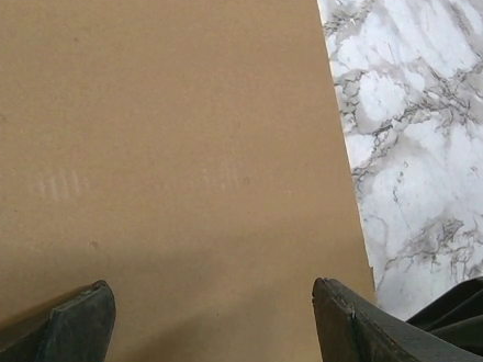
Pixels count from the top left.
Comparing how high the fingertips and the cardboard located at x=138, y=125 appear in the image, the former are lower.
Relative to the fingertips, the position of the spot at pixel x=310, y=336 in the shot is lower.
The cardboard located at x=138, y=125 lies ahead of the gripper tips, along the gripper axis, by 5.4 cm.
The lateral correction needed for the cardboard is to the left.
